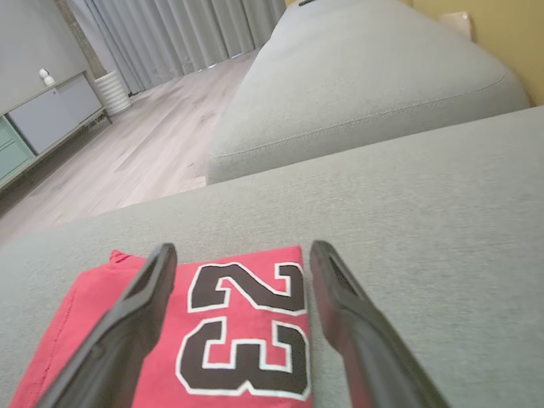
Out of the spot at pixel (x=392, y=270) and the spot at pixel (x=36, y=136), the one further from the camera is the spot at pixel (x=36, y=136).
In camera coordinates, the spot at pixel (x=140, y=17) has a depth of 138.2 inches.
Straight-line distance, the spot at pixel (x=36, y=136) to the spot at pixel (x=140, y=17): 79.7 inches.
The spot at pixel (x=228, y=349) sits 7.0 inches from the camera.
